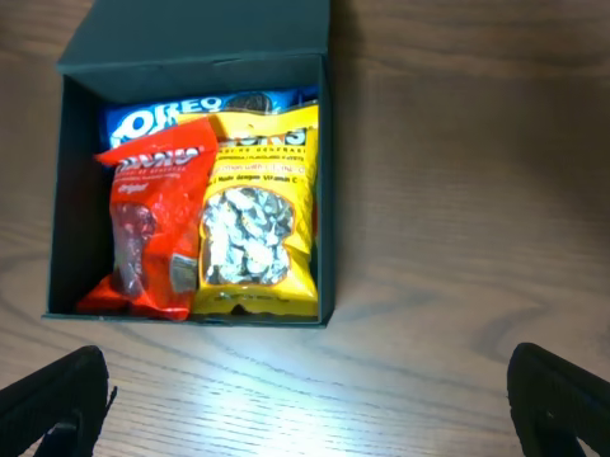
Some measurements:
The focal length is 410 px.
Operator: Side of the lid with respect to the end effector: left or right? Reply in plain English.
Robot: With the gripper as reference, the lid sits to the left.
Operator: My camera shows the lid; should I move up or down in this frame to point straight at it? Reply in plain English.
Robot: The gripper, to aim squarely at the lid, must move in the image up.
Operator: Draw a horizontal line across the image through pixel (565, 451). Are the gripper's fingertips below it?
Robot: No.
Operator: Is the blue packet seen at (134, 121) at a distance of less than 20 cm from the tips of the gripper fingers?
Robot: No.
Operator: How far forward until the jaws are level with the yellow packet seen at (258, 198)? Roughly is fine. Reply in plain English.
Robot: The approach-axis offset between the TCP and the yellow packet seen at (258, 198) is 20 cm.
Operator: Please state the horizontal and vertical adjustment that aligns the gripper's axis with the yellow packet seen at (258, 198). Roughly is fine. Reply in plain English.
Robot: The sideways and vertical offset from the gripper's axis to the yellow packet seen at (258, 198) is 3 cm to the left and 3 cm down.
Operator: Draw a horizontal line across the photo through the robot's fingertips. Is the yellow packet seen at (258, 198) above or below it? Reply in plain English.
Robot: The yellow packet seen at (258, 198) appears above the robot's fingertips in the photo.
